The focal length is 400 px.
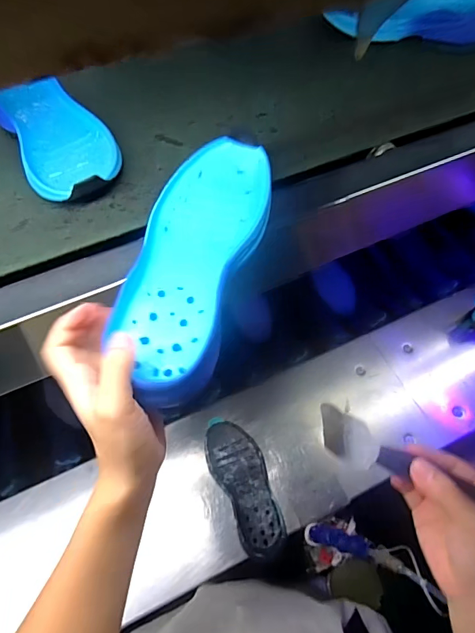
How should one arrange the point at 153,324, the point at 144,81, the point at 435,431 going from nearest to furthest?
the point at 153,324 → the point at 144,81 → the point at 435,431

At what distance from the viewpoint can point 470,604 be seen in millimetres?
285

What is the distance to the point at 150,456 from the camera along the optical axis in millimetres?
271

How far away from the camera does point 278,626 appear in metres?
0.42

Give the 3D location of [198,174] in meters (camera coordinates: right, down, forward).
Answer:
(-0.036, -0.131, 0.371)

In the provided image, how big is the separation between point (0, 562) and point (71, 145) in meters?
0.60

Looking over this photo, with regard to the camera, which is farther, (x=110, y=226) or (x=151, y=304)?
(x=110, y=226)

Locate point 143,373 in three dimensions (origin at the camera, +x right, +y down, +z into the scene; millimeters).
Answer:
(-66, 40, 282)

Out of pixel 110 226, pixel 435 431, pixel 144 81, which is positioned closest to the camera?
pixel 110 226

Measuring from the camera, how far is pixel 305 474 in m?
0.64

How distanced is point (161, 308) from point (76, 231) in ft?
0.46

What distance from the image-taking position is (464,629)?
28.9 cm

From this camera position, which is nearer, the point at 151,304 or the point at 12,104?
the point at 151,304

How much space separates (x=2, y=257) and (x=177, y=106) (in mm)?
271

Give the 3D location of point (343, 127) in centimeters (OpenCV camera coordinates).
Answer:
(12.1, -21.6, 45.9)

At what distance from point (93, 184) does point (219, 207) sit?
11.8 centimetres

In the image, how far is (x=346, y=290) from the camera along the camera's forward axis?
84.1cm

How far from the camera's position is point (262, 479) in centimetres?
62.2

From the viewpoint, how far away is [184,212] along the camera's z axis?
360 mm

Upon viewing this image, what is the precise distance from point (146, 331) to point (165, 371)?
0.123 ft

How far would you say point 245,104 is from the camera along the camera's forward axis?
1.589 ft

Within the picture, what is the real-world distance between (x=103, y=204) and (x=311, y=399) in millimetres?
487

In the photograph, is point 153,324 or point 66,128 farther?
point 66,128
